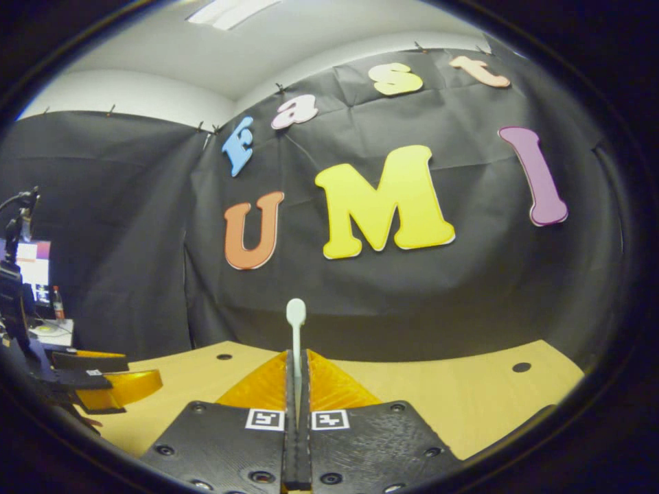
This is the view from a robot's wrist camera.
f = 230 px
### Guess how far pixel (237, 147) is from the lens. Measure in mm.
1033 mm.

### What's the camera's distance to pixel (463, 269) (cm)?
48.5 cm.

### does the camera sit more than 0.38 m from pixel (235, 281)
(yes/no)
Yes.

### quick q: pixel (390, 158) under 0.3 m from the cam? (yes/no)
No.

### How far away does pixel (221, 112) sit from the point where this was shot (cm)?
142.0 cm.

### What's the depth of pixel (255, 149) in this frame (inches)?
37.6 in.

